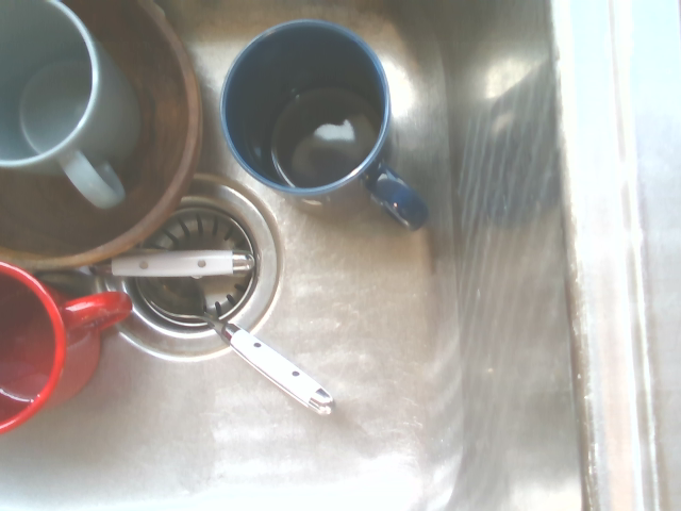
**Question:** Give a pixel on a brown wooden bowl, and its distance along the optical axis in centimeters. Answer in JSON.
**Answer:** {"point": [160, 160], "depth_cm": 43.4}

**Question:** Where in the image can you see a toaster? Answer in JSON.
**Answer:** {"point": null}

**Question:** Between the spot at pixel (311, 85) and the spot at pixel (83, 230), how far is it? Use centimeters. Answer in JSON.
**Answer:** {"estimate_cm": 17.8}

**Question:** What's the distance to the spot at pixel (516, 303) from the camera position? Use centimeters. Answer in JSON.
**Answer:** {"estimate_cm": 29.3}

